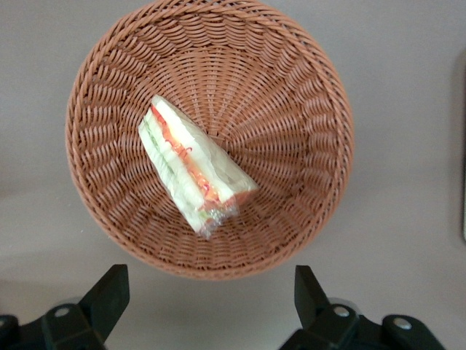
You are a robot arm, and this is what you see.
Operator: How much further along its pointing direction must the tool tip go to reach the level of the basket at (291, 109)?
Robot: It's 16.7 centimetres.
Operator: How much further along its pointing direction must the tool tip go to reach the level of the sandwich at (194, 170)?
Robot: It's 8.4 centimetres.
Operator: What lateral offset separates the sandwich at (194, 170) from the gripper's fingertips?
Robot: 2.2 centimetres left, more or less.
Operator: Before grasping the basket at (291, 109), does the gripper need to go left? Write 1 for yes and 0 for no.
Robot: 0
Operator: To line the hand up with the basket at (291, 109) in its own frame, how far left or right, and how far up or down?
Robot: You'd move 7.6 centimetres right and 10.2 centimetres up.
